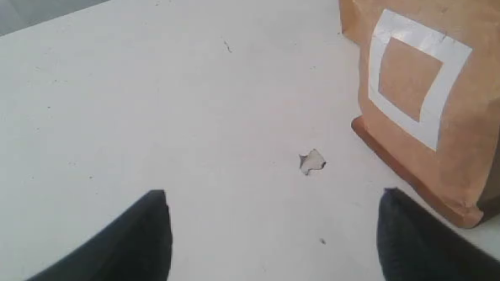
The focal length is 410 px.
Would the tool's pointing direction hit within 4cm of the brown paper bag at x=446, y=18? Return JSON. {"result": false}
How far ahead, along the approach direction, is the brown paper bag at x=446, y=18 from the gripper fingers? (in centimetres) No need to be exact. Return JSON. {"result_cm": 12}
